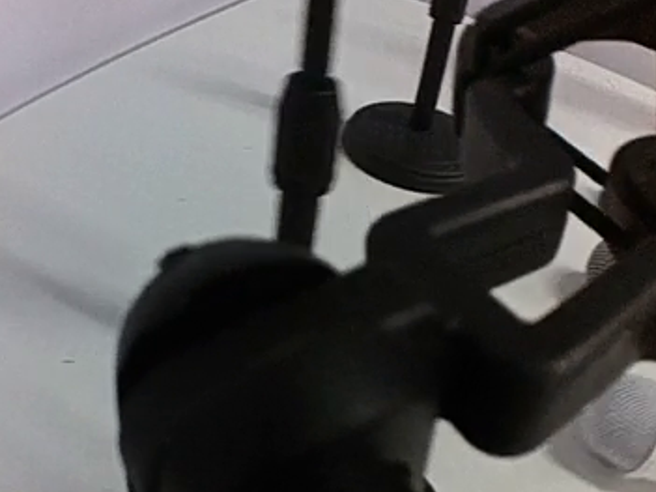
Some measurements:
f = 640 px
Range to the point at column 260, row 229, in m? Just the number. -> 0.387
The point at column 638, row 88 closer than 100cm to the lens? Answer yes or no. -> yes
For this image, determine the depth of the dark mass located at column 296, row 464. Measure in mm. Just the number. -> 60
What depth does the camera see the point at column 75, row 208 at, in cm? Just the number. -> 37.9
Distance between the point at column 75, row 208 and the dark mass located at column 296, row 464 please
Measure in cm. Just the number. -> 35.8
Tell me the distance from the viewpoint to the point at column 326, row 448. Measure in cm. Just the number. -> 6.1
